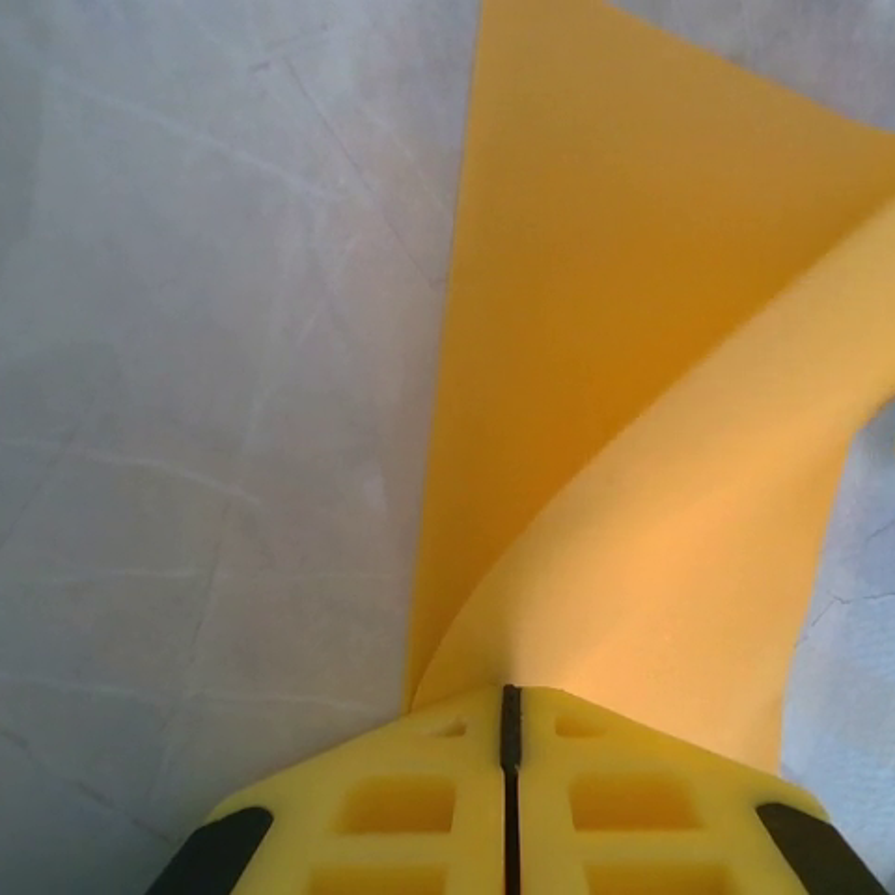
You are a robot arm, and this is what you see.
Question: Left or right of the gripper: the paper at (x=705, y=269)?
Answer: Right, I think.

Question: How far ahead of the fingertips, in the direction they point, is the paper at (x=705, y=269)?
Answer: Close to 23 mm.

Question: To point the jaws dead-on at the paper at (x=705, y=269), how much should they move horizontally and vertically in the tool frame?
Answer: Shift 24 mm to the right and 53 mm up.

